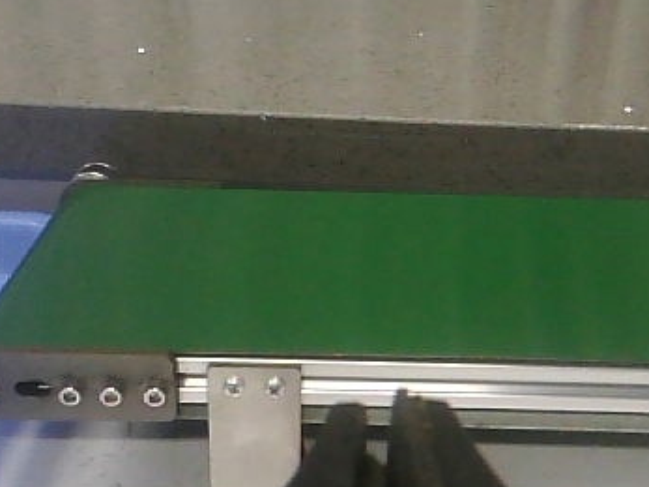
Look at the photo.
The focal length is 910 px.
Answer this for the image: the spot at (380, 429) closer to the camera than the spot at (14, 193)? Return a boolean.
True
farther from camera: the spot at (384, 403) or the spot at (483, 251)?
The spot at (483, 251)
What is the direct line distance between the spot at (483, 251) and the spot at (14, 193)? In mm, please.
About 270 millimetres
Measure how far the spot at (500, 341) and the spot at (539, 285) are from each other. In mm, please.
About 51 millimetres
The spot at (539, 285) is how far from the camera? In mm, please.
About 381 millimetres
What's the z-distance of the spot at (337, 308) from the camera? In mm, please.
About 363 millimetres
